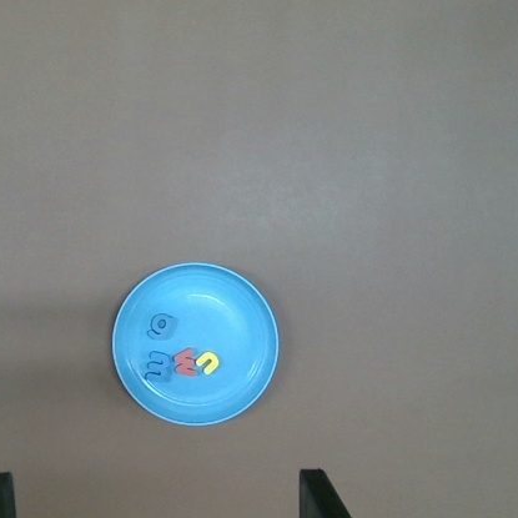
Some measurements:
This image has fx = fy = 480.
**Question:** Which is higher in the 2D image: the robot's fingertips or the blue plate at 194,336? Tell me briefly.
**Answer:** In the 2D image, the blue plate at 194,336 appears higher than the robot's fingertips.

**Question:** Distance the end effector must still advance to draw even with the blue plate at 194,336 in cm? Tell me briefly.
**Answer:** 42.4 cm in the pointing direction.

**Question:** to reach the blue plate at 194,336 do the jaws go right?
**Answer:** Yes

